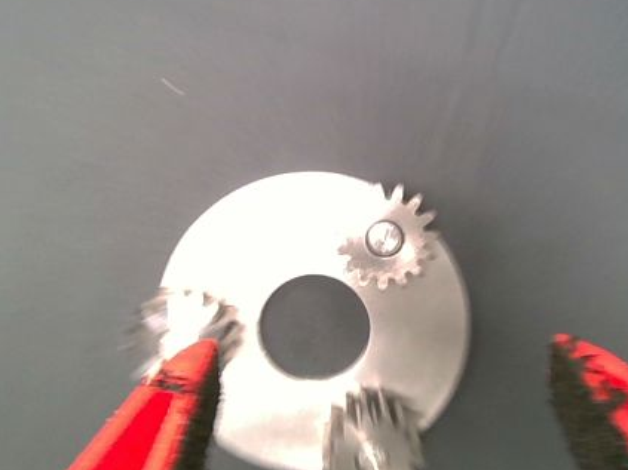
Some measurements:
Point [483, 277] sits 250mm from the camera.
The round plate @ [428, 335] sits 249mm from the camera.
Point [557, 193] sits 244mm from the camera.
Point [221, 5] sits 239mm from the camera.
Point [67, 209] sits 252mm from the camera.
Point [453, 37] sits 236mm from the camera.
